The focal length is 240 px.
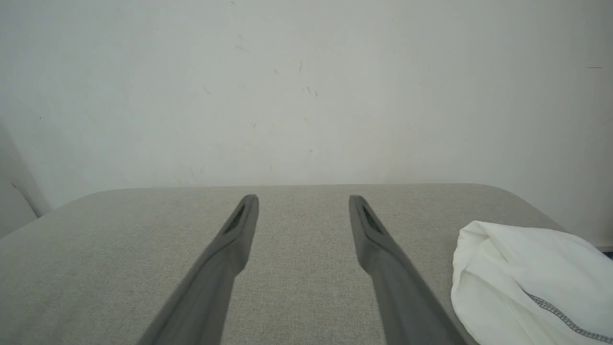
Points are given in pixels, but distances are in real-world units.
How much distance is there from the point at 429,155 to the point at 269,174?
0.451 meters

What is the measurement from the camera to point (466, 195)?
0.438 metres

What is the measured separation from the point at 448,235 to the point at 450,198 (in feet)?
0.429

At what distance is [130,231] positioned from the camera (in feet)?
1.273

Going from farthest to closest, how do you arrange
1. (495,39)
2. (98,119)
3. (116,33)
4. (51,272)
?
(98,119), (116,33), (495,39), (51,272)

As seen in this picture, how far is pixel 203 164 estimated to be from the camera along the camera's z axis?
73.8 centimetres

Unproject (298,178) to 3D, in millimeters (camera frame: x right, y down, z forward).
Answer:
(-22, 19, 710)

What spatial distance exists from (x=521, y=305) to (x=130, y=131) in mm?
940

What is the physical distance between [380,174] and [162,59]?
2.198 ft

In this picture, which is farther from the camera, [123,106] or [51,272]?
[123,106]

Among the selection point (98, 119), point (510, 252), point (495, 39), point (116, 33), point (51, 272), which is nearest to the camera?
point (510, 252)

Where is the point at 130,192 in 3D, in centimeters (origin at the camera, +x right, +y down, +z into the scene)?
(-43.2, 5.2, 57.0)

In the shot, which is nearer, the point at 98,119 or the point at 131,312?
the point at 131,312

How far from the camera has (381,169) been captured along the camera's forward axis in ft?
2.168

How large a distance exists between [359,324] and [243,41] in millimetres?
616

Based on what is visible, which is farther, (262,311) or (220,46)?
(220,46)

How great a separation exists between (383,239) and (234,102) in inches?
24.99

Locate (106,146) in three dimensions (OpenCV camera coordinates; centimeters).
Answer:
(-66.5, -8.5, 76.5)

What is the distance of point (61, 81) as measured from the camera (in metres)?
0.684

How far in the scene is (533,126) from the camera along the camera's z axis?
55.2 cm

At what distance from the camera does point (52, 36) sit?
24.66 inches

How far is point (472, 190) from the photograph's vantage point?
46.2 cm

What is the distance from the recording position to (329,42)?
54.6 cm
